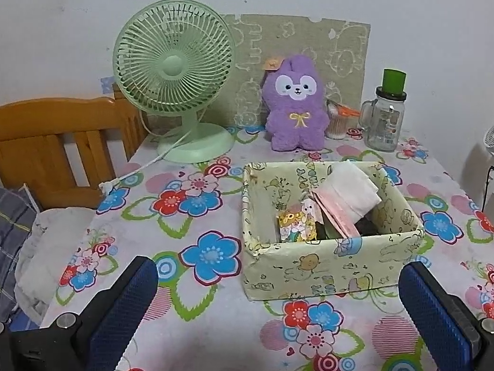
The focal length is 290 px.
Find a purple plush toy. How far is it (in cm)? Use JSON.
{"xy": [292, 91], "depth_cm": 60.9}
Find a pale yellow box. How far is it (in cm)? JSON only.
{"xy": [348, 264], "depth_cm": 28.9}
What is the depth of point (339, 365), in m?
0.25
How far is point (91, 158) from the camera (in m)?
0.72
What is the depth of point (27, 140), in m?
0.65
